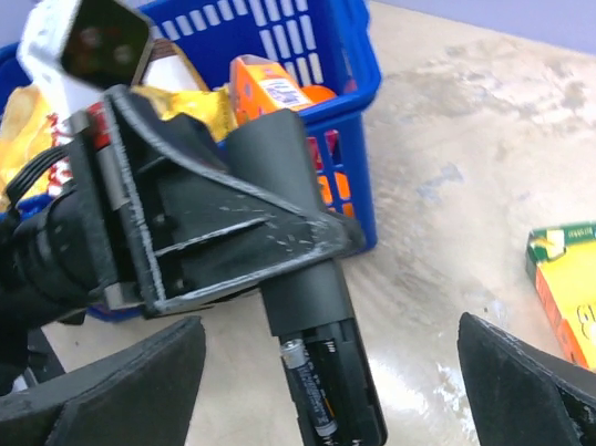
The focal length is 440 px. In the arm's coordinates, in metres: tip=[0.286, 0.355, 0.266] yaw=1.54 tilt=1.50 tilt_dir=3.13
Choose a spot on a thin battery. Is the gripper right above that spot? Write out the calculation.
Thin battery: at (295, 354)
Where the gripper would land: (355, 368)
Error right in the image ≈ -0.023 m
Error up in the image ≈ 0.004 m
Image right, in the arm's axes = (cos(yaw), sin(yaw)) = (cos(1.54), sin(1.54)) = (0.031, 1.000)
Image up, in the arm's axes = (-sin(yaw), cos(yaw)) = (-1.000, 0.031)
Move = error right · image right + error up · image up = -0.023 · (0.031, 1.000) + 0.004 · (-1.000, 0.031) = (-0.005, -0.023) m
New position = tip + move = (0.286, 0.355) + (-0.005, -0.023) = (0.281, 0.332) m
Distance to move = √((-0.005)² + (-0.023)²) = 0.024 m
Lined up (within 0.02 m)? 0.024 ≥ 0.02, so no
